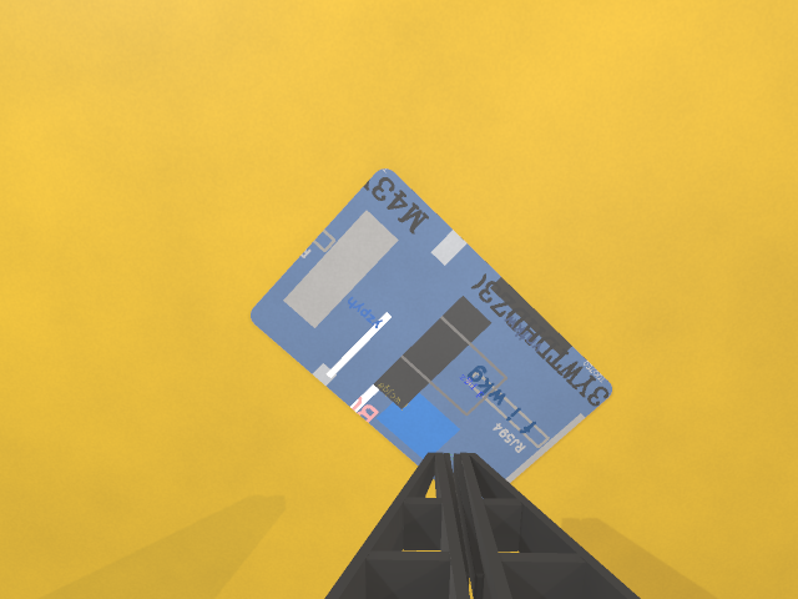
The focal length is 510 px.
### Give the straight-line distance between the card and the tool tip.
approx 4.3 cm

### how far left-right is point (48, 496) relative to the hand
11.4 cm to the left to line up with point (48, 496).

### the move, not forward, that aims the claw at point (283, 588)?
The move is 4.6 cm to the left and 7.0 cm down.

